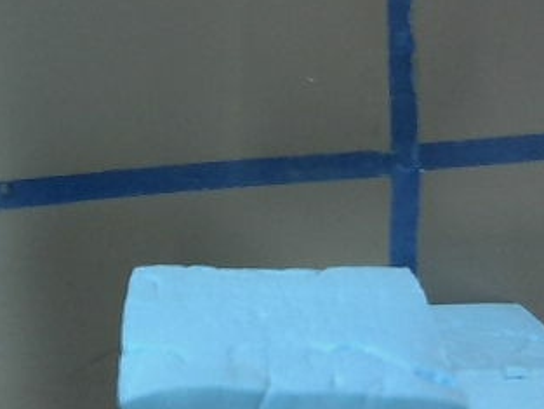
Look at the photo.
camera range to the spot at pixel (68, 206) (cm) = 27.9
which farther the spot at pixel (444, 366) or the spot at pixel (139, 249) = spot at pixel (139, 249)
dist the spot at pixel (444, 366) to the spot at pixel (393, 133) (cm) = 15.2
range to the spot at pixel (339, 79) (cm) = 28.0
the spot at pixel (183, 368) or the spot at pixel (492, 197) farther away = spot at pixel (492, 197)
